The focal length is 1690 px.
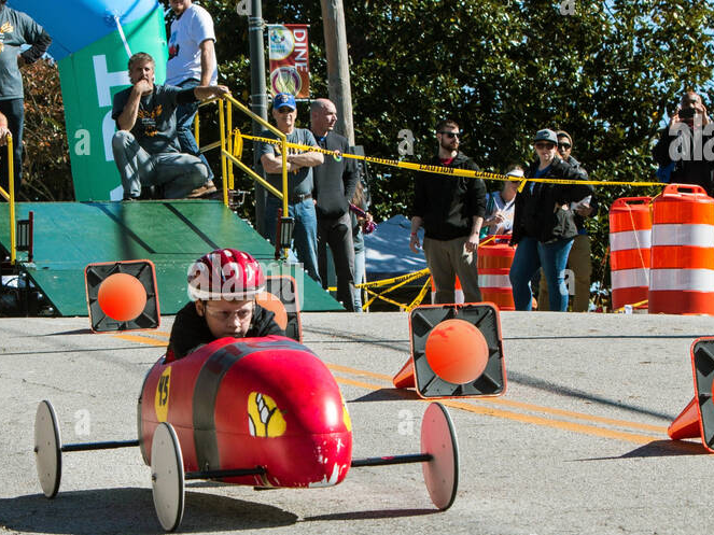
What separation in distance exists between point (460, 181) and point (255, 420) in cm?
907

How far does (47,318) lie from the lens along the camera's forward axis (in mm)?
17026

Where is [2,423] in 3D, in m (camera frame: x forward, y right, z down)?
(10.41, -2.21, 0.97)

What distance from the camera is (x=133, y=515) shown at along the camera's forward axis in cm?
781

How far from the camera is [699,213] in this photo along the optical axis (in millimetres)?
17013

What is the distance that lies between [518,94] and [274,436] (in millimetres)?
28655

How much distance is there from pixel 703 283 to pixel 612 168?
18.4m

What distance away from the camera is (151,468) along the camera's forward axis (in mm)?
7423

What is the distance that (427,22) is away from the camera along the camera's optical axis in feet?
115

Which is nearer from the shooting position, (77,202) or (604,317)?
(604,317)

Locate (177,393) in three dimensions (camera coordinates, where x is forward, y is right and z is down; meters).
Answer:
(7.91, -0.85, 0.59)

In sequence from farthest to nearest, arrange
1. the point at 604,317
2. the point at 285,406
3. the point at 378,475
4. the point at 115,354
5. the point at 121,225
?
the point at 121,225 > the point at 604,317 > the point at 115,354 > the point at 378,475 > the point at 285,406

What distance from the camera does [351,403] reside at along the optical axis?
1103cm

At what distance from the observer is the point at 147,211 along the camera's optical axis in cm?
1928

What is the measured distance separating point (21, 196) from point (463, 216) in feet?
43.4

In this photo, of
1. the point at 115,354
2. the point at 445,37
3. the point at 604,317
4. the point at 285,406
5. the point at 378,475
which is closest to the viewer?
the point at 285,406

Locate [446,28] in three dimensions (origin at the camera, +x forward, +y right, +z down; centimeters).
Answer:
(3495, 182, -488)

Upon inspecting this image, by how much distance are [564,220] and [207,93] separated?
4589 mm

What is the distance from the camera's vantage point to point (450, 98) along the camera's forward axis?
114 feet

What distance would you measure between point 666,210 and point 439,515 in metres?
10.0

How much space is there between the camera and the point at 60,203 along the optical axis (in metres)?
19.3

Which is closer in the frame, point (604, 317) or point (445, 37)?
point (604, 317)

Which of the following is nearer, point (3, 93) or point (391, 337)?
point (391, 337)
